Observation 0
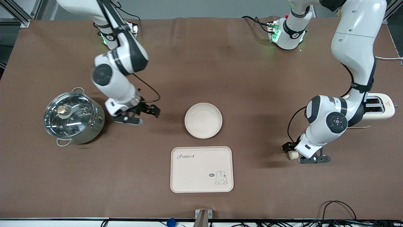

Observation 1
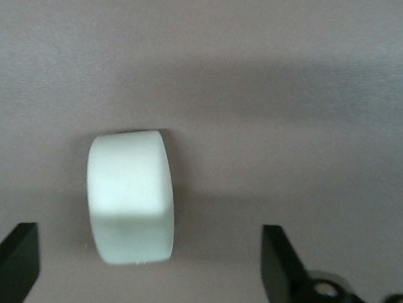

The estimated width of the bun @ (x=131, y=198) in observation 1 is 3.7 centimetres.
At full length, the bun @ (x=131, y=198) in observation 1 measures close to 5.9 centimetres.
